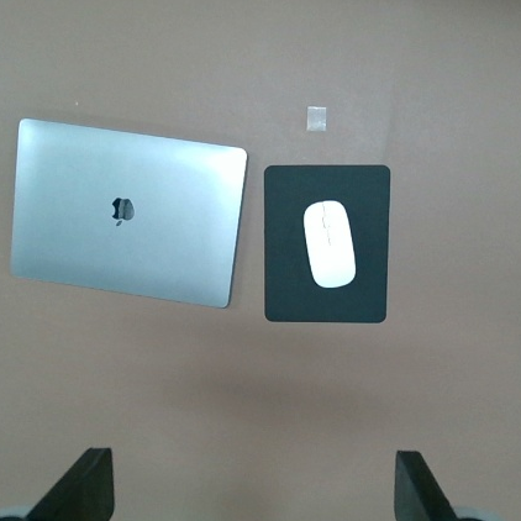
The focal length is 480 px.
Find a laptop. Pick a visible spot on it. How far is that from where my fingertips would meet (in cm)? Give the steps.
Where the fingertips would meet: at (255, 461), depth ~ 16.4 cm
Laptop: at (121, 212), depth ~ 62.9 cm
Forward = object depth - fingertip depth = 62.9 - 16.4 = 46.5 cm
Right of the fingertips ~ -20.5 cm
Down from the fingertips ~ -15.1 cm
Straight-line distance = sqrt(forward**2 + right**2 + down**2) = sqrt(46.5**2 + (-20.5)**2 + (-15.1)**2) = 53.0 cm
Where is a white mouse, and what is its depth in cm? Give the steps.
Location: (326, 225)
Edge pixels: (323, 202), (336, 287)
Apparent size = sqrt((336 - 323)**2 + (287 - 202)**2) = 86 px
True size ~ 11.3 cm
Depth = focal length * true size / apparent size = 480 * 11.3 / 86 = 63.1 cm
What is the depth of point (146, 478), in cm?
69.5
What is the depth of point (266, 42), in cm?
60.2
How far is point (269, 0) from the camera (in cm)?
59.5
